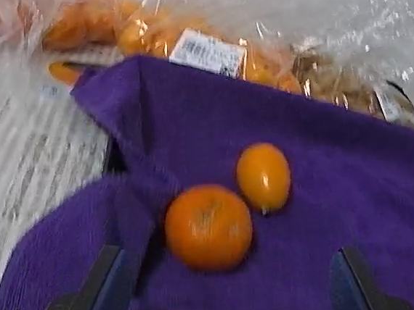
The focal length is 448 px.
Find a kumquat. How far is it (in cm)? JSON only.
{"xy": [262, 177], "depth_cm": 24.9}
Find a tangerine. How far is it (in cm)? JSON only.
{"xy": [207, 226], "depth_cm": 19.5}
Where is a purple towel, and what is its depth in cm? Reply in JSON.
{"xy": [331, 218], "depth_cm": 27.6}
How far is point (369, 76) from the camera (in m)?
0.397
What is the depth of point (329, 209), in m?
0.283
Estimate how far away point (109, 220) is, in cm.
17.4
